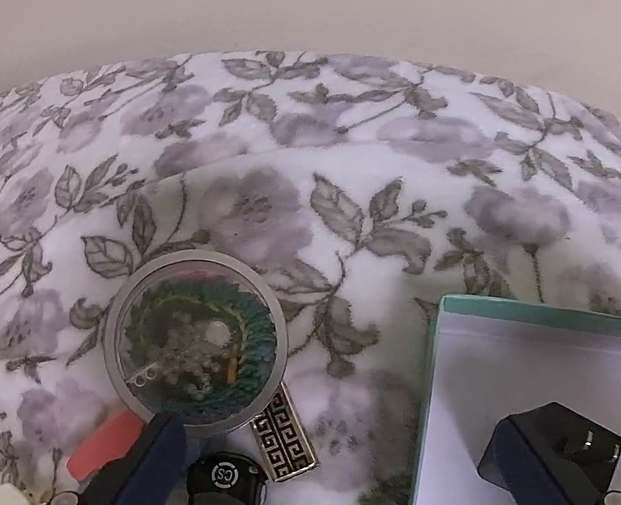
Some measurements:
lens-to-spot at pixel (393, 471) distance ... 15.5cm.
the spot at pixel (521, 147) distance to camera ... 25.3cm.
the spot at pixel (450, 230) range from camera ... 21.8cm.
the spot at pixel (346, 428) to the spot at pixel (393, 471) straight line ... 2.9cm.
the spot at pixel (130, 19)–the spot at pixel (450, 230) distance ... 37.3cm.
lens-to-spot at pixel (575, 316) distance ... 15.9cm.
